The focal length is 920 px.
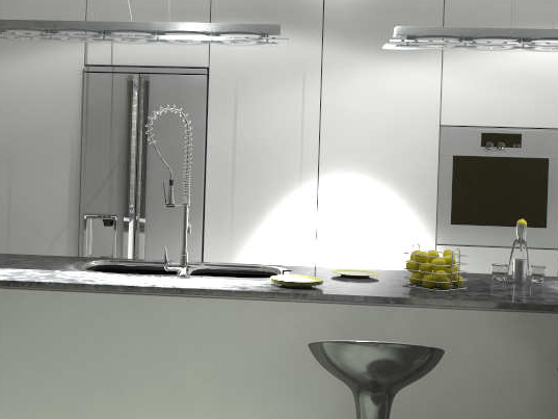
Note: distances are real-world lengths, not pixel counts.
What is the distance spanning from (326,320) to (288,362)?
223mm

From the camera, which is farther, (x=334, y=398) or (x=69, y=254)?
(x=69, y=254)

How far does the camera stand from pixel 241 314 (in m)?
3.66

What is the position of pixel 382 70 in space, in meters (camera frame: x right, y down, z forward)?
(0.61, -0.82, 5.48)

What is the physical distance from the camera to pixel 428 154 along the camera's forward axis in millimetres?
5512

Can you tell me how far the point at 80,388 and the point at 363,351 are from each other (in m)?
1.28

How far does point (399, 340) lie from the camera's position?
3.66 meters

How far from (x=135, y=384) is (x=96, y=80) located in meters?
2.37

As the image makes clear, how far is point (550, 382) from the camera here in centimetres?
366

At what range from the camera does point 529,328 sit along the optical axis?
12.0ft

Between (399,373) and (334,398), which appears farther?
(334,398)

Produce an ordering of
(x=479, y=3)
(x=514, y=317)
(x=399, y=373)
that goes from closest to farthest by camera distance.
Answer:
(x=399, y=373) < (x=514, y=317) < (x=479, y=3)

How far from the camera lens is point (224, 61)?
548 centimetres

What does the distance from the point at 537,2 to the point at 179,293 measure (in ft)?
9.96

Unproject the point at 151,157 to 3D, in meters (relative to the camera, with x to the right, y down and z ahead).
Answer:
(-0.77, -0.31, 5.48)

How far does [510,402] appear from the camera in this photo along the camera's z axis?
3.67 m

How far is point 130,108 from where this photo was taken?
17.8 feet

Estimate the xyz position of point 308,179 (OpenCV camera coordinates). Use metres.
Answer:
(0.17, -0.18, 5.52)

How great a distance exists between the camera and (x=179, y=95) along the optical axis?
5.46 meters

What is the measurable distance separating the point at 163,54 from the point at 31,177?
1102mm

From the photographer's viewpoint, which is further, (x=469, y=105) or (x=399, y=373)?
(x=469, y=105)

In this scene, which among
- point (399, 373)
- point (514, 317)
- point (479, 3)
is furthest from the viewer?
point (479, 3)

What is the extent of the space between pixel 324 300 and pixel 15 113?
274 cm
